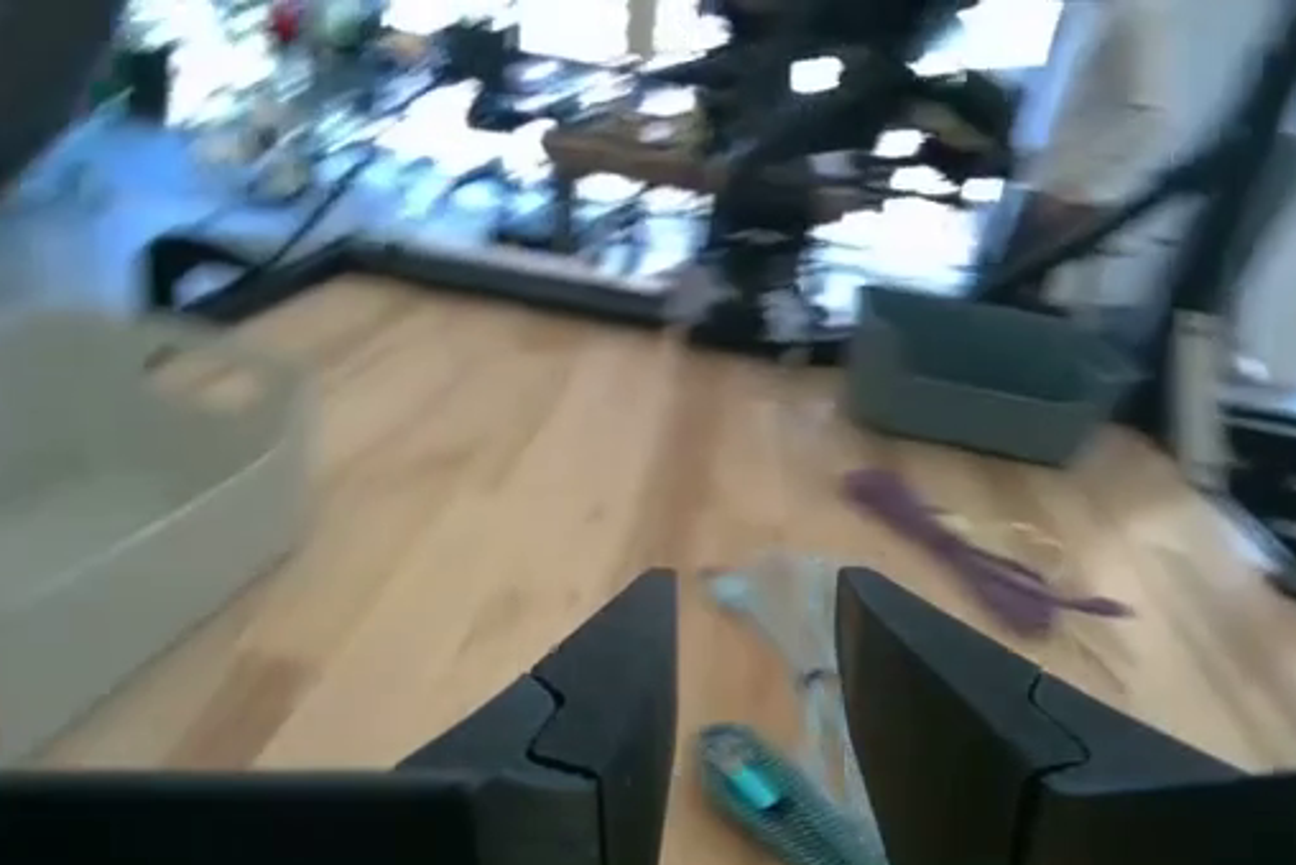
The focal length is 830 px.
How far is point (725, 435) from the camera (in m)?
0.565
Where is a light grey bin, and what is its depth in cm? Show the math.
Position in the image: (983, 394)
Edge pixels: (850, 352), (1113, 402)
Size in pixels = √((1113 - 850)² + (402 - 352)²) = 268 px
True size ≈ 18.6 cm
Depth = focal length · true size / size in pixels = 830 · 18.6 / 268 = 57.6 cm
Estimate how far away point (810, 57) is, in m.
0.422
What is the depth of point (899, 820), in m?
0.085
